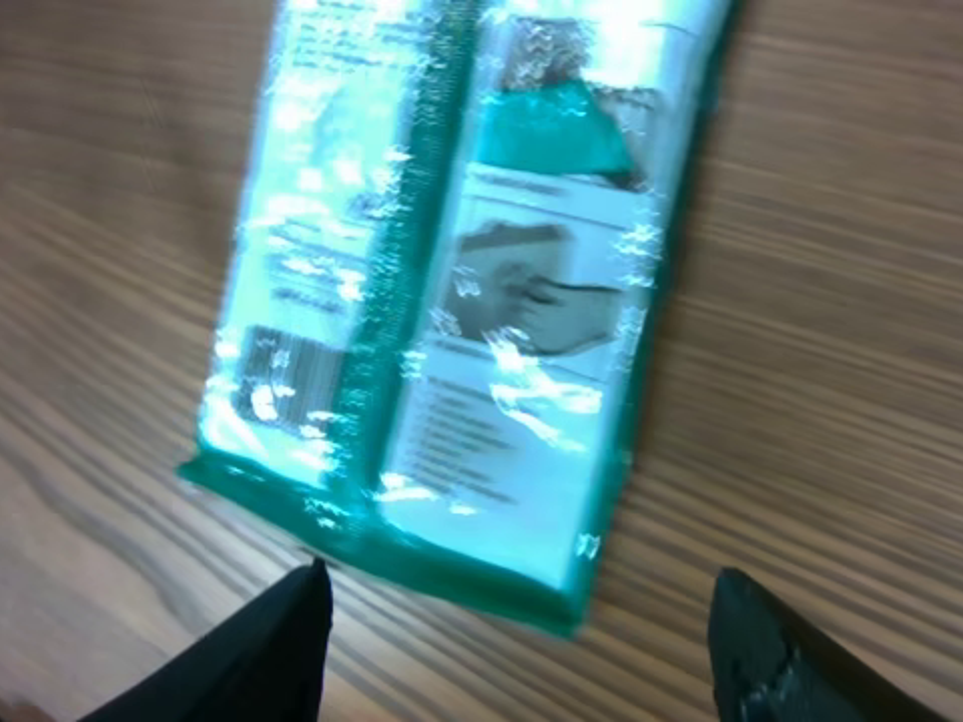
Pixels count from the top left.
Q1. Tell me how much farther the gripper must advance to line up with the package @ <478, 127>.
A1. 0.114 m

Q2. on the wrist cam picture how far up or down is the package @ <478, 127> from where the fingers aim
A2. 0.055 m up

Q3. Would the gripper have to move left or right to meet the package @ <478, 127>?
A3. left

